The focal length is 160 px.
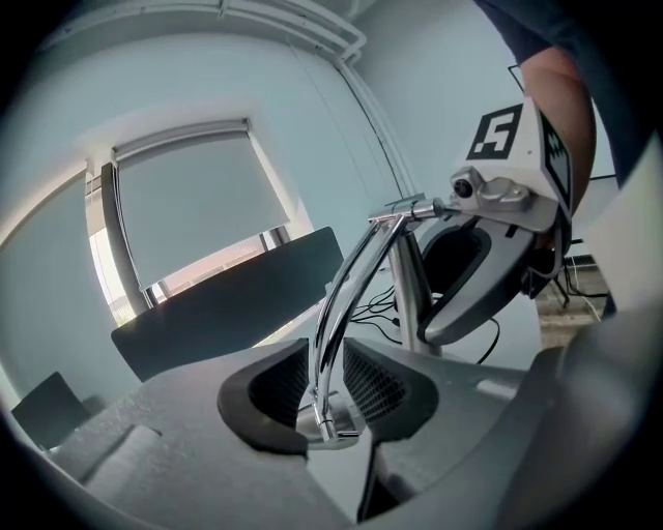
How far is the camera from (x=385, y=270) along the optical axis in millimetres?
656

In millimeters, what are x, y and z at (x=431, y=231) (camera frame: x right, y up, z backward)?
(103, 33, -142)

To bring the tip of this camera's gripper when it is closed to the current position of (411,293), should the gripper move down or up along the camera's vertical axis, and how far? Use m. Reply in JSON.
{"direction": "up", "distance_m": 0.033}

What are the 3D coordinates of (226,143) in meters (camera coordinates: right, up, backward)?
(-0.536, 0.619, -0.595)

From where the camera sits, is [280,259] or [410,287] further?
[280,259]

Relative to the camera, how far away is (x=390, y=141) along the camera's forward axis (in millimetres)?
1128

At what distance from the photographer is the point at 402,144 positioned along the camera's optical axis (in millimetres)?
1230

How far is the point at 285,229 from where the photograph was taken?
830mm

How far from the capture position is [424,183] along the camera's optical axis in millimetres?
1279

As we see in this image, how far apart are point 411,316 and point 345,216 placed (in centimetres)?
76.0

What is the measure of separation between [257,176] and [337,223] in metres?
0.48

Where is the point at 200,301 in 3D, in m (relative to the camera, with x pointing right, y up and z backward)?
(-0.353, -0.104, -0.345)

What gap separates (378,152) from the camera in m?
1.13

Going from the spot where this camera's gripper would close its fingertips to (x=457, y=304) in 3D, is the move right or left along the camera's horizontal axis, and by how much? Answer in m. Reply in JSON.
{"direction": "right", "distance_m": 0.068}

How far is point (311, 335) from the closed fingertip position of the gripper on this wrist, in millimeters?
358

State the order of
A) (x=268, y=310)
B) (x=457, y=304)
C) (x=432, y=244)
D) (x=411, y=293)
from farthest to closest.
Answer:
(x=268, y=310)
(x=432, y=244)
(x=411, y=293)
(x=457, y=304)

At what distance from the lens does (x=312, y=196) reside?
685 millimetres

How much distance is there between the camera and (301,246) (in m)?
0.54

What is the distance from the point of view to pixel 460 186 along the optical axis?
0.320ft

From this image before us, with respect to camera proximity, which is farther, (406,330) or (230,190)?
(230,190)

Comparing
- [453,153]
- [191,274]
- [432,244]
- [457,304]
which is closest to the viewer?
[457,304]

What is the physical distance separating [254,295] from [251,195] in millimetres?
518

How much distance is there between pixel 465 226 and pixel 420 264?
0.06 m

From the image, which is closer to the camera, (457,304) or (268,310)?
(457,304)

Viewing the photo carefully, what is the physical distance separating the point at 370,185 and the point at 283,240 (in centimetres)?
68.7

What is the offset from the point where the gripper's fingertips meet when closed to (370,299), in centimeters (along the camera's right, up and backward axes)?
(11.9, -6.3, -37.4)

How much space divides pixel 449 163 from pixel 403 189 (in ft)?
1.68
